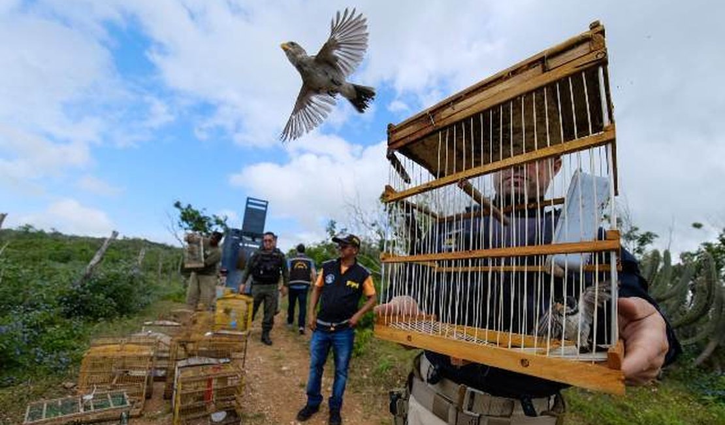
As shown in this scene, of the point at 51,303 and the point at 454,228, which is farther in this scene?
the point at 51,303

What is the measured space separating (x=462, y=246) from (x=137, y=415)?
459cm

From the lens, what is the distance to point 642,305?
1338mm

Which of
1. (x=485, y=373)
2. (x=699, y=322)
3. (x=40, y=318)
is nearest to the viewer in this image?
(x=485, y=373)

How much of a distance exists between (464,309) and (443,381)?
0.34 m

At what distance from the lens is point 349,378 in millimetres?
6449

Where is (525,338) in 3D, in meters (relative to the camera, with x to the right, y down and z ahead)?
(0.62, 0.48, 1.50)

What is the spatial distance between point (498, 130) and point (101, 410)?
459cm

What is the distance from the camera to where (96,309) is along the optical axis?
30.8 feet

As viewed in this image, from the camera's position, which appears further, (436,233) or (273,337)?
(273,337)

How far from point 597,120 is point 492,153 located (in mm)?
438

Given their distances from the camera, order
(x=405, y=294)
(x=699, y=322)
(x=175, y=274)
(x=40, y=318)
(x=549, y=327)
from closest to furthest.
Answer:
(x=549, y=327)
(x=405, y=294)
(x=40, y=318)
(x=699, y=322)
(x=175, y=274)

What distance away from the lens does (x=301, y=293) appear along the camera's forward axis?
8922 millimetres

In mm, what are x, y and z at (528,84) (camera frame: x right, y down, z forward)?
(599, -462, 1433)

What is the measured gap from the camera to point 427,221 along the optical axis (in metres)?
2.17

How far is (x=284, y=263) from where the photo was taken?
8000 mm

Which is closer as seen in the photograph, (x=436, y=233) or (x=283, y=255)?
(x=436, y=233)

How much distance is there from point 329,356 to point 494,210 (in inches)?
255

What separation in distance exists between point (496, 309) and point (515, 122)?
82 cm

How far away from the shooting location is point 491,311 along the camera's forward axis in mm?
1800

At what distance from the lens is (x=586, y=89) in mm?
1380

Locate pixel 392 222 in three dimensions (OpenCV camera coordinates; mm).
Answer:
(154, 53, 2053)

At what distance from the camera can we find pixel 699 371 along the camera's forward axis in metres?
8.23
